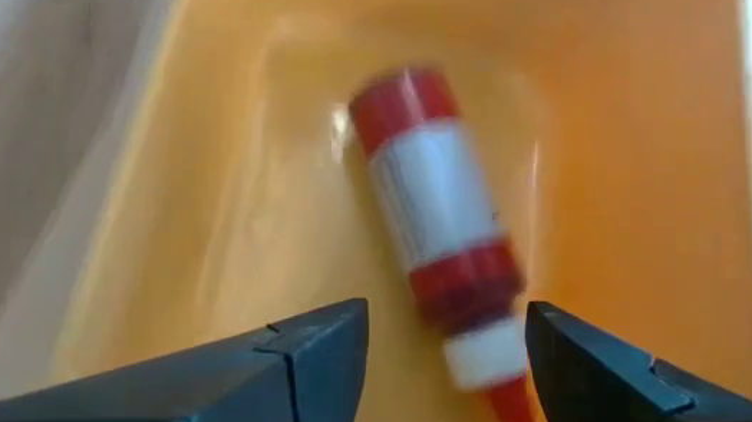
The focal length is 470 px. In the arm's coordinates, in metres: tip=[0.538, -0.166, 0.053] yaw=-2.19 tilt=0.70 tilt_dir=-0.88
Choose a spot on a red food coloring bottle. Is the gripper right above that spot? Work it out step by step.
Red food coloring bottle: pixel (436, 231)
Spot straight below the gripper: (409, 339)
Error right in the picture: about 0.000 m
Error up in the picture: about 0.027 m
Picture right, in the arm's axes = (cos(yaw), sin(yaw)) = (cos(-2.19), sin(-2.19)) = (-0.580, -0.814)
Picture up, in the arm's axes = (-sin(yaw), cos(yaw)) = (0.814, -0.580)
Move = error right * picture right + error up * picture up = 0.000 * (-0.580, -0.814) + 0.027 * (0.814, -0.580) = (0.022, -0.016) m
New position = tip + move = (0.538, -0.166) + (0.022, -0.016) = (0.560, -0.182) m
Length of the move = sqrt(0.022^2 + (-0.016)^2) = 0.027 m
Lined up (within 0.02 m)? 0.027 >= 0.02, so no
